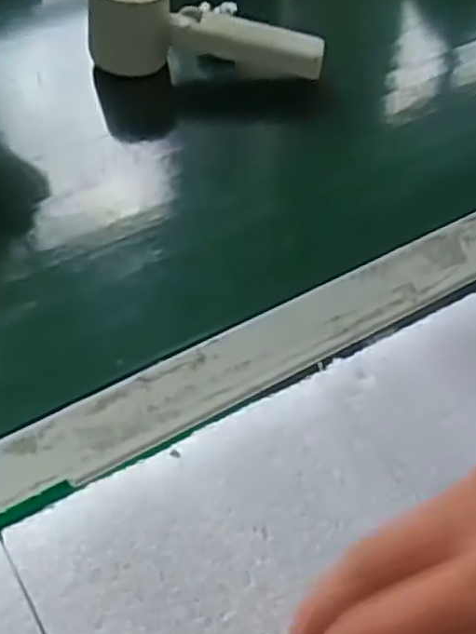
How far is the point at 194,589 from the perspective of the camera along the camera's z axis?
0.906 feet

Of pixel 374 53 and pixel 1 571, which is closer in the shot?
pixel 1 571

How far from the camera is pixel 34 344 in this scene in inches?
15.64

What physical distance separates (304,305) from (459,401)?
10.2 cm

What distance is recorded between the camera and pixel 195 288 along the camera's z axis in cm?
43.0

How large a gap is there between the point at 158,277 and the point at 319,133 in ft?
1.891

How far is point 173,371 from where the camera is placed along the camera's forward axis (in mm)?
380

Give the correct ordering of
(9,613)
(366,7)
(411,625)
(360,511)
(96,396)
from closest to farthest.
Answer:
(411,625)
(9,613)
(360,511)
(96,396)
(366,7)

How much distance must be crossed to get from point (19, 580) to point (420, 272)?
27.4 centimetres

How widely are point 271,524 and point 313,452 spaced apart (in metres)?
0.037

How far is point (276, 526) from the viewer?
0.964 ft

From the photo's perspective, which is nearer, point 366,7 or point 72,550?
point 72,550

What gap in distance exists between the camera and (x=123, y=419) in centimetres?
36.0

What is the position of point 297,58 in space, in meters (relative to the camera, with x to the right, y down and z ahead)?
(0.042, -0.180, 0.529)

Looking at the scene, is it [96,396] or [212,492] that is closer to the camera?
[212,492]

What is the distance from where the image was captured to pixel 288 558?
286mm

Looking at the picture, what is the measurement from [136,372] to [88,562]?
0.392 ft

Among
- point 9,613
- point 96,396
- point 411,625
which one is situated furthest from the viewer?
point 96,396

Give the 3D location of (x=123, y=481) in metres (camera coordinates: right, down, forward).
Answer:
(-0.047, 0.068, 0.302)

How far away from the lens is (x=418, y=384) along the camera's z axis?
34.3cm

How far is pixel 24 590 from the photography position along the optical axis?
0.894ft

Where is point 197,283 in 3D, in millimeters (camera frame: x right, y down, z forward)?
(-24, -19, 431)

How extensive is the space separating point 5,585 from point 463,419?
0.205 metres
